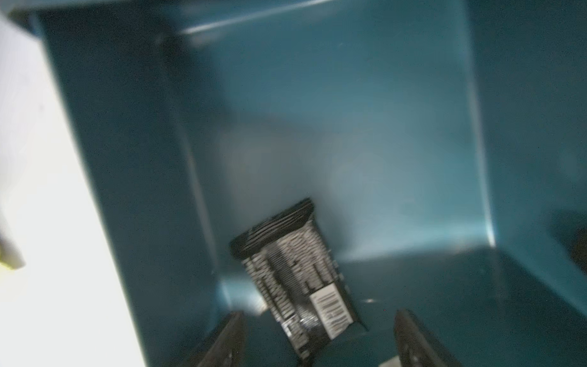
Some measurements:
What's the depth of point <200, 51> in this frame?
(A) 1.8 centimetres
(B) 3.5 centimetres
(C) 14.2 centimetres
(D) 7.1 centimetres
(C)
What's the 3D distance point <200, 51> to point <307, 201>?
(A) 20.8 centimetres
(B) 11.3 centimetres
(B)
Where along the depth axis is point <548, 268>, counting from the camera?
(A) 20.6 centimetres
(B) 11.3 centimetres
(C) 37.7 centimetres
(B)
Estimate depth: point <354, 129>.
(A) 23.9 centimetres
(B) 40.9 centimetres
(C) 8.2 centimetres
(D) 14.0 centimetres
(D)
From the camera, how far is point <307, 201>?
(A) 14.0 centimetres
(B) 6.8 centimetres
(A)
